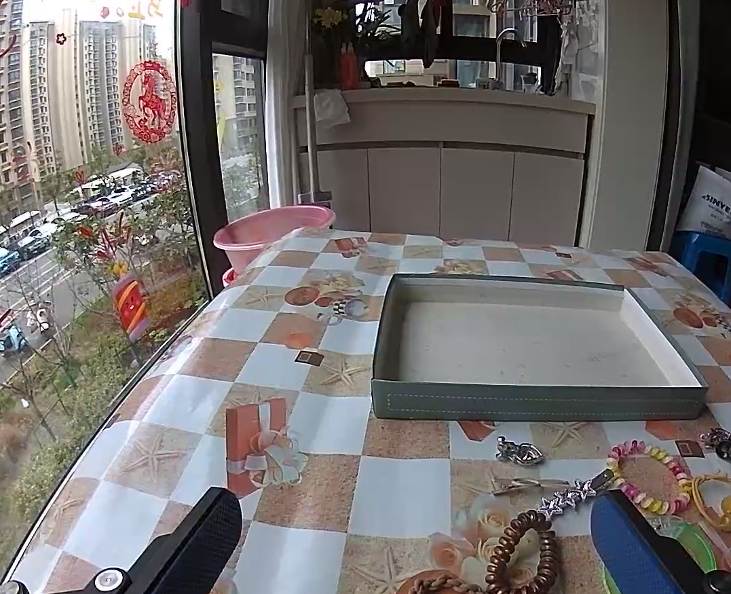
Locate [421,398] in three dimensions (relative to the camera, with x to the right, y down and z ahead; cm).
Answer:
(4.1, 7.5, 30.1)

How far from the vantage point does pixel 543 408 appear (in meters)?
0.290

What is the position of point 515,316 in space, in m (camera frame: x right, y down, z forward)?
(0.166, 0.019, 0.446)

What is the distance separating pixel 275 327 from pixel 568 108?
1473 mm

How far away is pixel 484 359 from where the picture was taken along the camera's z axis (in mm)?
373

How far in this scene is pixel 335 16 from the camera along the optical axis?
143.8 centimetres

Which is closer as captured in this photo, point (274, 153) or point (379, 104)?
point (379, 104)

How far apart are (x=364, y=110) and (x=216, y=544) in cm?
165.2

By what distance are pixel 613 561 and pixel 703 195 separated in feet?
6.131

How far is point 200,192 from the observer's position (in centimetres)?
128.2

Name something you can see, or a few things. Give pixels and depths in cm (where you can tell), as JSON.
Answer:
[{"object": "star hair clip", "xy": [568, 497], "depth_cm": 21.9}, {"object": "brown coil hair tie", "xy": [521, 559]}, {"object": "silver charm", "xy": [519, 451], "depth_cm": 26.5}, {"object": "pink basin", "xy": [273, 231]}, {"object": "empty grey-green tray", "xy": [534, 400], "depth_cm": 28.9}, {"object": "yellow hair tie", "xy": [718, 501]}]

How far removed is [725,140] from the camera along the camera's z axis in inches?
53.92

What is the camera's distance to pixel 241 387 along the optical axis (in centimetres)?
34.8

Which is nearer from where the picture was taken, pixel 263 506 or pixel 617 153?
pixel 263 506

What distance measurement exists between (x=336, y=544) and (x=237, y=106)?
1595 millimetres

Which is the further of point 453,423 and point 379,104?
point 379,104

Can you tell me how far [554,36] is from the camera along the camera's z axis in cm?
166.5

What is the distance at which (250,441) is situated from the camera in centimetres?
29.2
